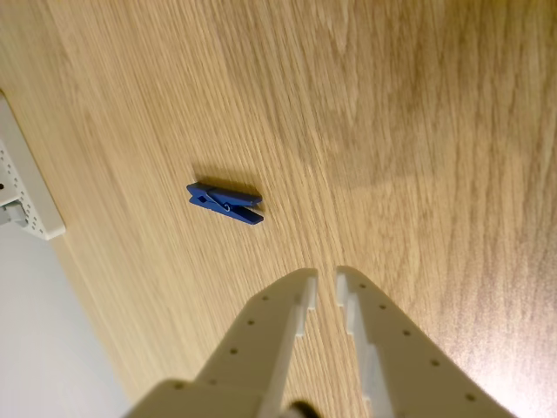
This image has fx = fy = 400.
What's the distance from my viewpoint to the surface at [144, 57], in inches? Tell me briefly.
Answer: Seen from the camera, the surface at [144, 57] lies at a depth of 7 in.
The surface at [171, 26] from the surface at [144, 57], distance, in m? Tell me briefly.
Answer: The Euclidean distance from the surface at [171, 26] to the surface at [144, 57] measures 0.03 m.
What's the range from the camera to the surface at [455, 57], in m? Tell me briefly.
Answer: The surface at [455, 57] lies at roughly 0.09 m from the camera.
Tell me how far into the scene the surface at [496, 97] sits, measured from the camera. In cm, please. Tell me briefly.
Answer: The surface at [496, 97] appears at a camera distance of 9 cm.
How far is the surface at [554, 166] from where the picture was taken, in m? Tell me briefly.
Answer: From the lens, the surface at [554, 166] is about 0.08 m away.
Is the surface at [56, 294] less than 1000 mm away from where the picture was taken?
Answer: yes
